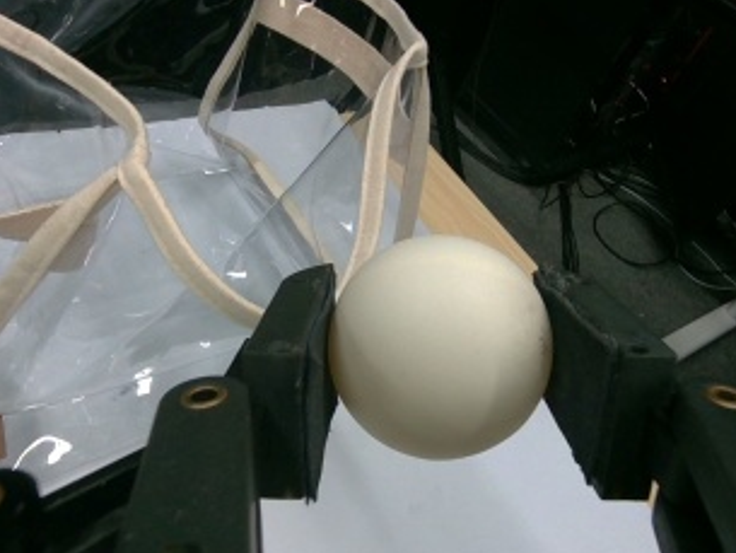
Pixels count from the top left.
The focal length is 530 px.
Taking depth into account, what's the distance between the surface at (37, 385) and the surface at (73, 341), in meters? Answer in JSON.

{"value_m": 0.03}

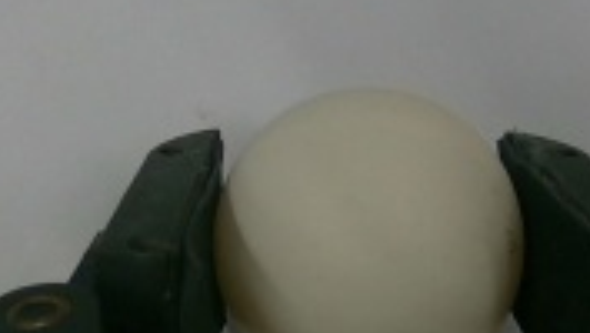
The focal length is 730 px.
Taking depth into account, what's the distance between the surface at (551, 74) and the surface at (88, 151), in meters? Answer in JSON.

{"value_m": 0.08}

